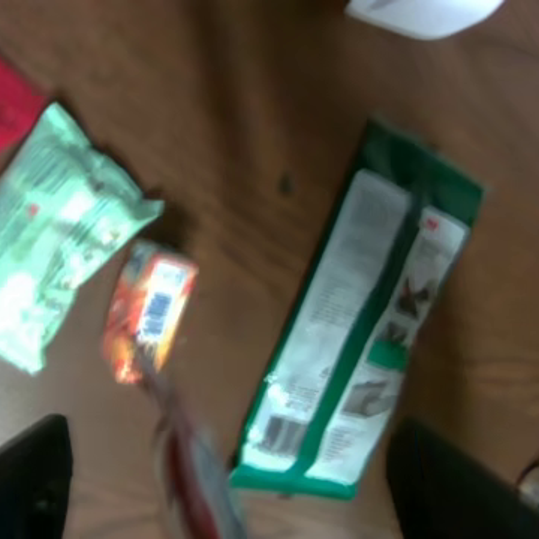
### Nudging the small orange box seen at [154, 285] so it sits nearer the image's vertical centre line means moving it which way, left or right?
right

### Would swinging the camera right bring the small orange box seen at [154, 285] closer to the middle of the image?
no

